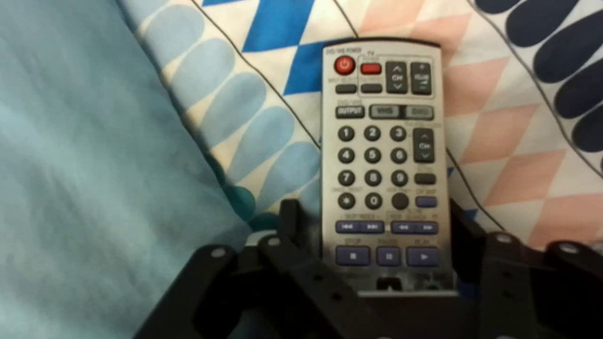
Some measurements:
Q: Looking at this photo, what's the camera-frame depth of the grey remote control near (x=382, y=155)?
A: It's about 13 cm away.
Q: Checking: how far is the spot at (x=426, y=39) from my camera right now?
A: The depth is 15 cm.
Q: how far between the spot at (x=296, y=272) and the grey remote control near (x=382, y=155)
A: About 6 cm, straight-line.
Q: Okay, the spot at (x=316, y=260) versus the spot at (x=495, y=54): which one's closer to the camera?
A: the spot at (x=316, y=260)
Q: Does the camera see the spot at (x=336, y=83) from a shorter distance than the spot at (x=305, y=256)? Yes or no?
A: no
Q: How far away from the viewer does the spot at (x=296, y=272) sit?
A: The camera is 10 cm from the spot at (x=296, y=272).
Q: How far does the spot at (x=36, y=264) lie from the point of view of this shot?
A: It's roughly 10 cm from the lens.
